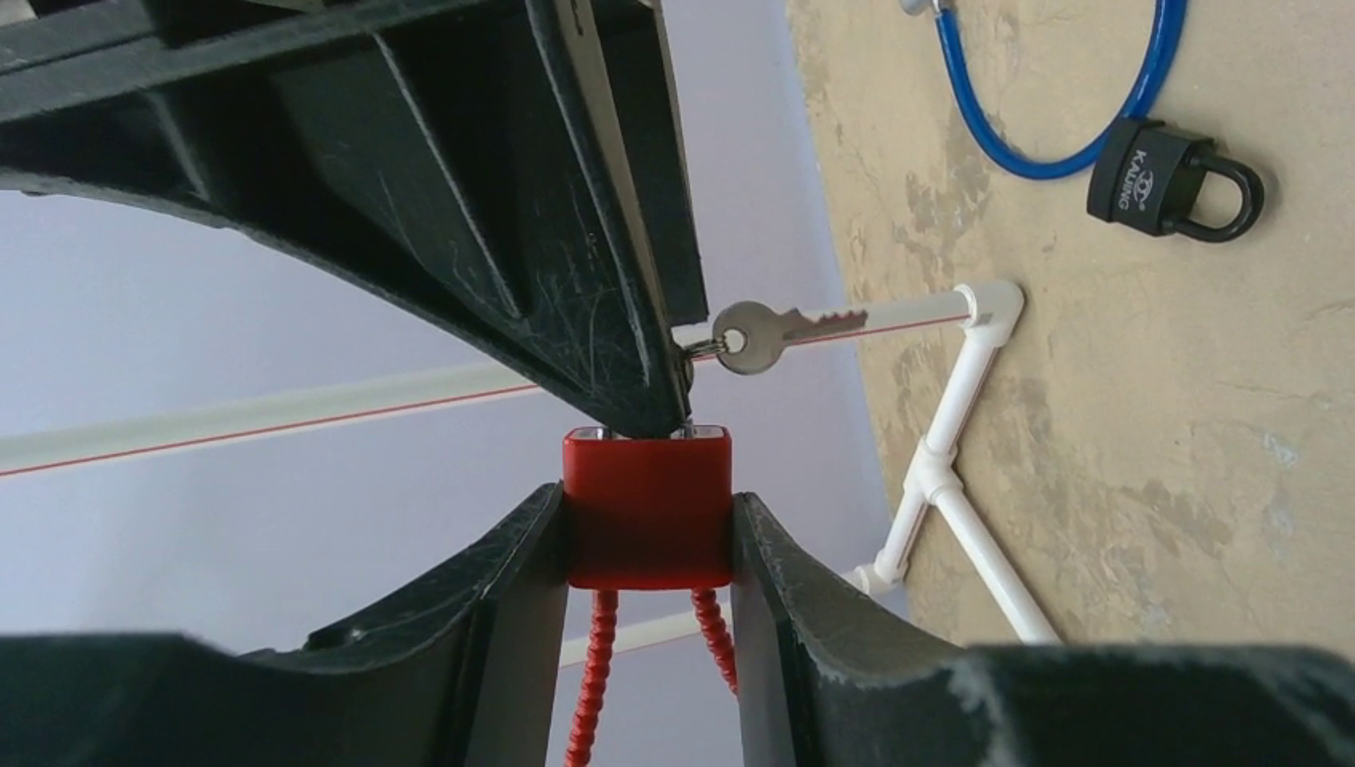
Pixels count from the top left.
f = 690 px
Could you tell me the width of the black padlock?
A: 3.3 inches
B: 5.3 inches
C: 2.0 inches
Answer: C
Would a ruler show the red lock as wider than 0.73 inches?
A: No
B: Yes
Answer: B
At what distance from the camera does the black padlock appear?
A: 8.1 inches
B: 14.2 inches
Answer: B
Longest visible extent of the black padlock?
A: 8.4 inches
B: 3.4 inches
C: 2.1 inches
D: 5.3 inches
Answer: B
Can you tell how far the silver key is from the camera?
A: 23.1 inches
B: 11.2 inches
C: 5.4 inches
D: 2.6 inches
Answer: C
